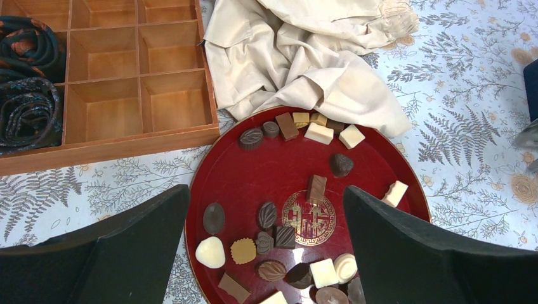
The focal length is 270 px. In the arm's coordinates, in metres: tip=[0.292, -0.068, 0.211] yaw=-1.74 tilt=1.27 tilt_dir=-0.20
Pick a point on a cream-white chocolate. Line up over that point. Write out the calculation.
Cream-white chocolate: at (344, 262)
Where the gripper would land: (252, 232)
Error right in the picture: about 0.108 m
Error up in the picture: about -0.035 m
Picture right, in the arm's axes = (cos(yaw), sin(yaw)) = (cos(-1.74), sin(-1.74)) = (-0.168, -0.986)
Picture up, in the arm's axes = (-sin(yaw), cos(yaw)) = (0.986, -0.168)
Move = error right * picture right + error up * picture up = 0.108 * (-0.168, -0.986) + (-0.035) * (0.986, -0.168) = (-0.053, -0.101) m
New position = tip + move = (0.292, -0.068) + (-0.053, -0.101) = (0.239, -0.169) m
Distance to move = sqrt((-0.053)^2 + (-0.101)^2) = 0.114 m
Lined up already (within 0.02 m)? 0.114 >= 0.02, so no
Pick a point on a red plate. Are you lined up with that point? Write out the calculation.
Red plate: at (243, 178)
Where the gripper would land: (252, 232)
Error right in the picture: about -0.013 m
Error up in the picture: about 0.066 m
Picture right, in the arm's axes = (cos(yaw), sin(yaw)) = (cos(-1.74), sin(-1.74)) = (-0.168, -0.986)
Picture up, in the arm's axes = (-sin(yaw), cos(yaw)) = (0.986, -0.168)
Move = error right * picture right + error up * picture up = -0.013 * (-0.168, -0.986) + 0.066 * (0.986, -0.168) = (0.067, 0.002) m
New position = tip + move = (0.292, -0.068) + (0.067, 0.002) = (0.359, -0.066) m
Distance to move = sqrt(0.067^2 + 0.002^2) = 0.067 m
Lined up (within 0.02 m)? 0.067 >= 0.02, so no
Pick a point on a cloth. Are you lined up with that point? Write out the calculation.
Cloth: at (32, 50)
Where the gripper would land: (252, 232)
Error right in the picture: about -0.266 m
Error up in the picture: about 0.194 m
Picture right, in the arm's axes = (cos(yaw), sin(yaw)) = (cos(-1.74), sin(-1.74)) = (-0.168, -0.986)
Picture up, in the arm's axes = (-sin(yaw), cos(yaw)) = (0.986, -0.168)
Move = error right * picture right + error up * picture up = -0.266 * (-0.168, -0.986) + 0.194 * (0.986, -0.168) = (0.236, 0.230) m
New position = tip + move = (0.292, -0.068) + (0.236, 0.230) = (0.528, 0.162) m
Distance to move = sqrt(0.236^2 + 0.230^2) = 0.330 m
Lined up (within 0.02 m)? 0.330 >= 0.02, so no
